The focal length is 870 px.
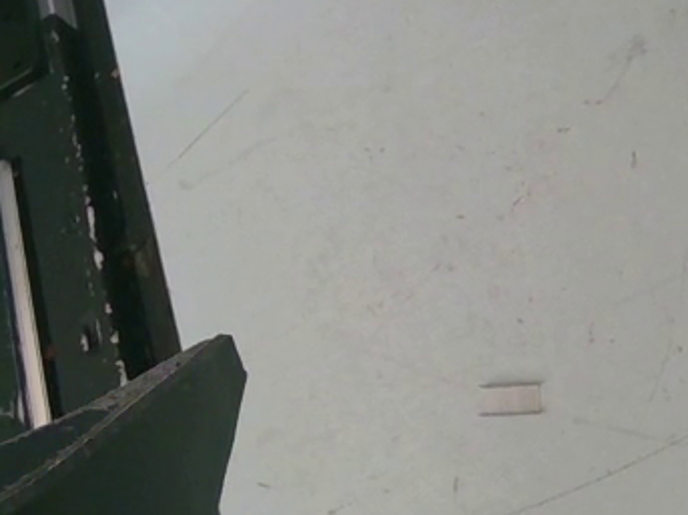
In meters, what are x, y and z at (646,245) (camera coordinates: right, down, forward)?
(0.132, -0.005, 0.361)

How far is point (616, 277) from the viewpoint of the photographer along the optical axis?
0.363 meters

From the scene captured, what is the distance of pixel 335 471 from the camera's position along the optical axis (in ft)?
1.307

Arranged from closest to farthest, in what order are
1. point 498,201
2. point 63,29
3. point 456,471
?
point 456,471 < point 498,201 < point 63,29

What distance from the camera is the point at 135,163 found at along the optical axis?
0.519 metres

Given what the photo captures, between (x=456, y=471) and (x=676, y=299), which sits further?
(x=456, y=471)

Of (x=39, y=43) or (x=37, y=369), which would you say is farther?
(x=39, y=43)

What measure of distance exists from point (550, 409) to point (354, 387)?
94mm

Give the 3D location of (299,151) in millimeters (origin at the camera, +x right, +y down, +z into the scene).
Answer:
(-21, -55, 459)

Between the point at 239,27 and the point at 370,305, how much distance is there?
0.189 metres

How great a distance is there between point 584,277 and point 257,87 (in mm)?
214

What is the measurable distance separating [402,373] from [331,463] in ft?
0.170

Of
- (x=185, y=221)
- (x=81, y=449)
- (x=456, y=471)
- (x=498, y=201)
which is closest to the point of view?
(x=81, y=449)

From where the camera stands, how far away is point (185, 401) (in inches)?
5.00

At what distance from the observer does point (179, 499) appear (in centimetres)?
12.4

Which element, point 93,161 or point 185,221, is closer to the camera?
point 185,221

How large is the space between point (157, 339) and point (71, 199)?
101mm

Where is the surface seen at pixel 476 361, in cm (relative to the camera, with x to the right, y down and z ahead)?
(6.0, 4.7, 38.3)

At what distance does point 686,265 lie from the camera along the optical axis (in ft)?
1.151

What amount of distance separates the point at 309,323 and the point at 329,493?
8.1 cm

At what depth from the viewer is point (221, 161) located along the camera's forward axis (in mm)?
480

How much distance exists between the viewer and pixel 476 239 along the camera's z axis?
399mm

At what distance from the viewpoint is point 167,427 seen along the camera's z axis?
12.0 cm
